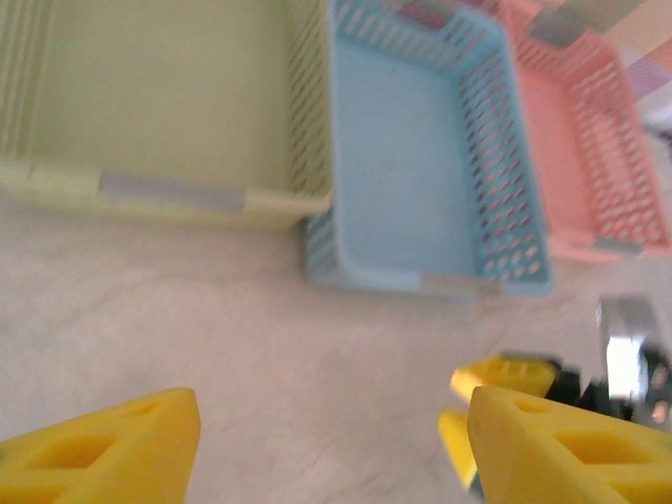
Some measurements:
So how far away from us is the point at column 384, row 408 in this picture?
34.4 centimetres
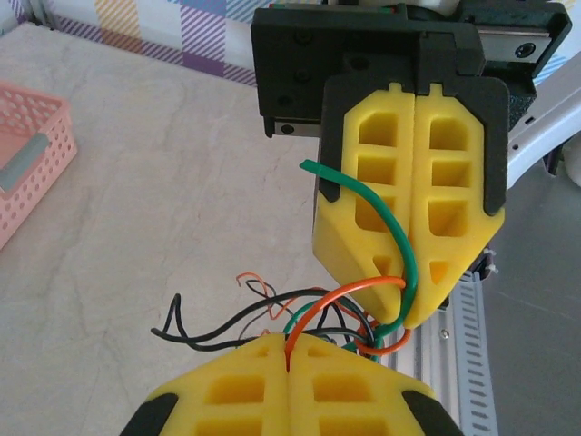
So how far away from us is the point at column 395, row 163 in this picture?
9.8 centimetres
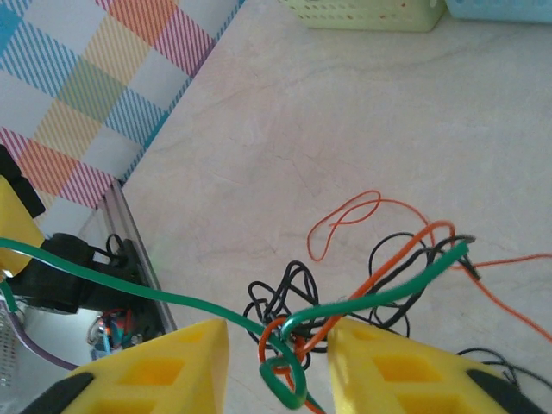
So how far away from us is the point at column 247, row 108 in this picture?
46.8 centimetres
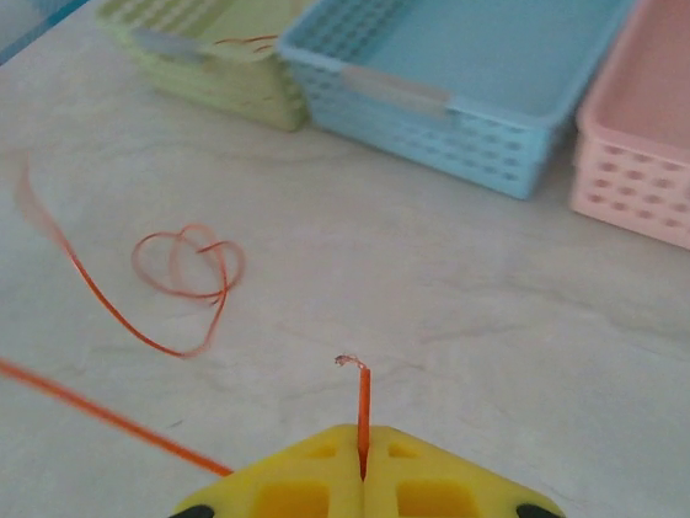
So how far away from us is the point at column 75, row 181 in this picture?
44.9 centimetres
